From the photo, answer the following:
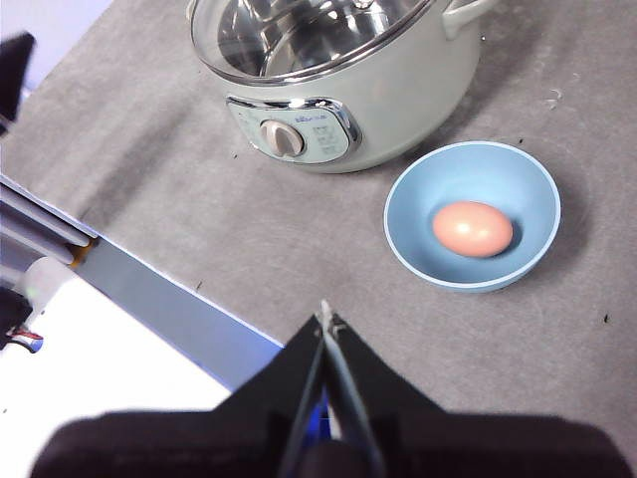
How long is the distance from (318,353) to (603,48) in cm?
44.5

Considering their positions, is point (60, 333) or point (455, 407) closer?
point (455, 407)

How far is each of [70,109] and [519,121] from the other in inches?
24.87

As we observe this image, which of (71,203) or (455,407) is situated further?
(71,203)

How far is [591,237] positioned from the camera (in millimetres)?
339

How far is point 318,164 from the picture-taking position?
40.8cm

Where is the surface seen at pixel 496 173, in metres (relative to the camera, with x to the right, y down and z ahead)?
(0.133, -0.050, 0.353)

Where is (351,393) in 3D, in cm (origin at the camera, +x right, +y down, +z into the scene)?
(0.5, 3.0, 8.7)

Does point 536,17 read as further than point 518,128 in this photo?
Yes

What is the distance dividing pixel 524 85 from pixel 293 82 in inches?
8.98

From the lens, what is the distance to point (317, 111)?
344 millimetres

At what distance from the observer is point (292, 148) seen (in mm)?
383

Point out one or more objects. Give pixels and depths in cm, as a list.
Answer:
- steamer (398,90): 34.7 cm
- plate (419,244): 36.0 cm
- brown egg (473,228): 33.2 cm

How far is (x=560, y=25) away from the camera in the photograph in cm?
43.9

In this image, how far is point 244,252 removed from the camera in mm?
445

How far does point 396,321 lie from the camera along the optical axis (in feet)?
1.18

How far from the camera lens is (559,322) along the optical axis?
319 mm

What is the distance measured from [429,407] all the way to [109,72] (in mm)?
760
